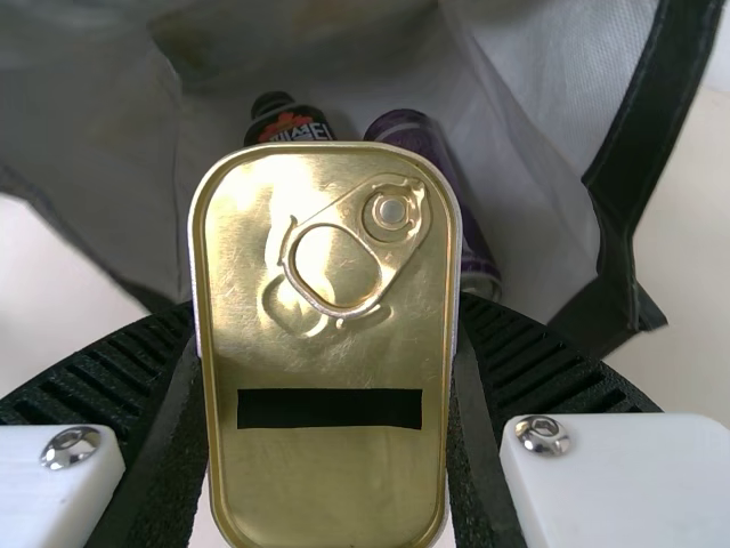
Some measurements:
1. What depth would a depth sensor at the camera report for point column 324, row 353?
9.3 cm
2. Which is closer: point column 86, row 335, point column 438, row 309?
point column 438, row 309
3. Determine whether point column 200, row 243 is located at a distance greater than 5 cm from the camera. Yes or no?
yes
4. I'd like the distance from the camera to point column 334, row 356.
9.3 cm
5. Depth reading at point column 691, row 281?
27.1 cm
